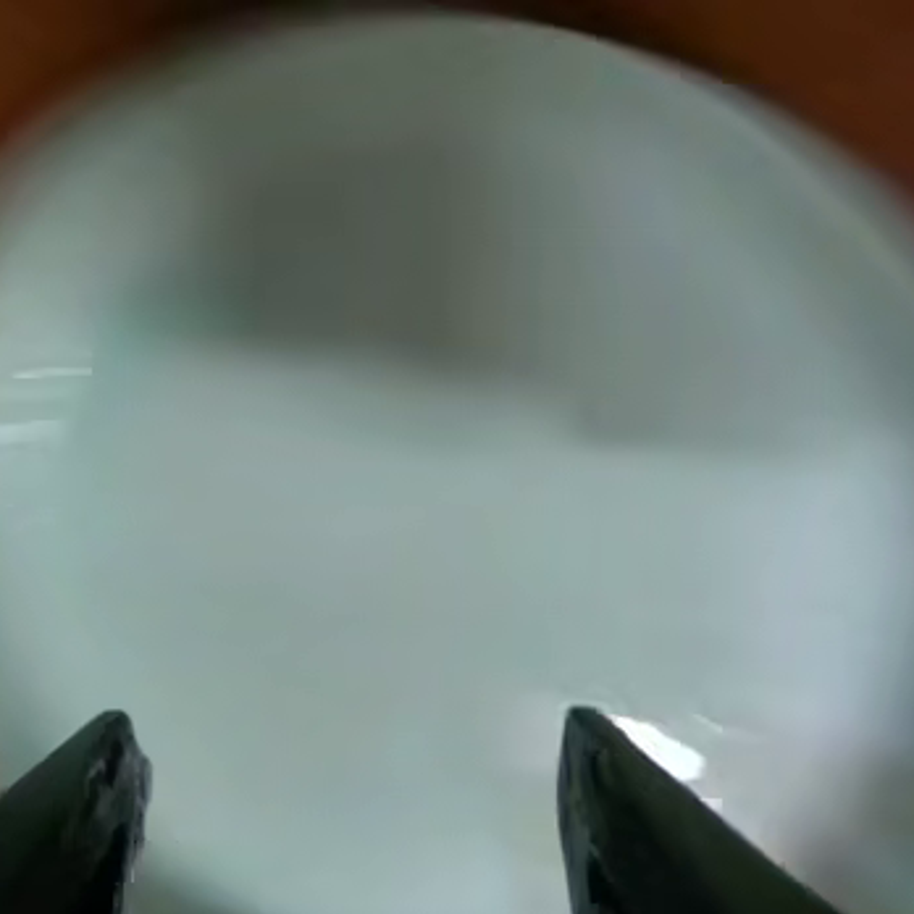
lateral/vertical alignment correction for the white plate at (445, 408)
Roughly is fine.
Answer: Right by 2 cm, up by 2 cm
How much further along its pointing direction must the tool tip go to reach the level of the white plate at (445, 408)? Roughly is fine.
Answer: About 7 cm
